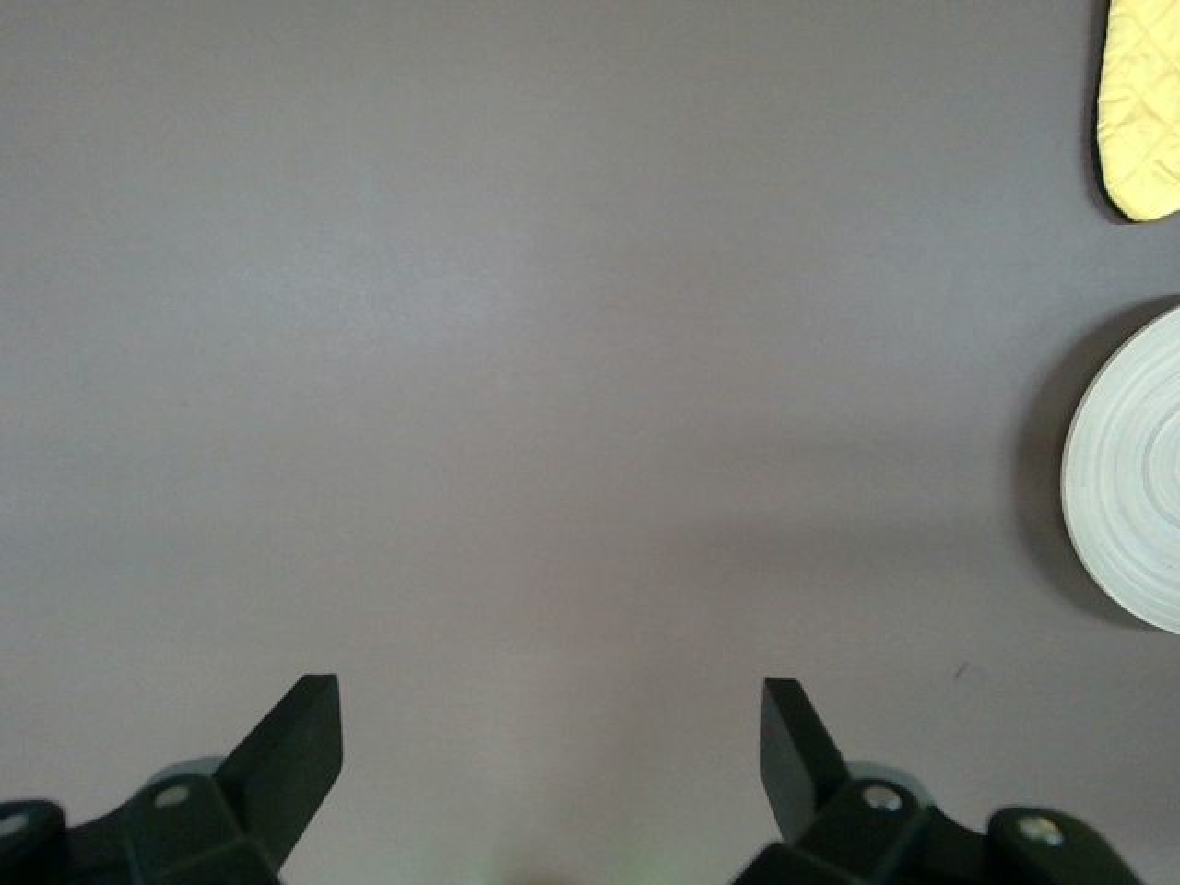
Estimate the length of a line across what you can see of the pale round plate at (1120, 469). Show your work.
Actual size ≈ 22.4 cm
Edges: (1121, 347), (1121, 605)
Apparent size = 605 - 347 = 258 px
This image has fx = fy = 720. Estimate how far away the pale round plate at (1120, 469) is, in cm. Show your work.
Depth = focal length × actual size / apparent size = 720 × 22.4 / 258 = 62.5 cm
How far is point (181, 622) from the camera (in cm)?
67.2
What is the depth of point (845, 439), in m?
0.630
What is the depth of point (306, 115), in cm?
60.5
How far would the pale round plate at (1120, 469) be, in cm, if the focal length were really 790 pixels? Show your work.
Depth = focal length × actual size / apparent size = 790 × 22.4 / 258 = 68.6 cm
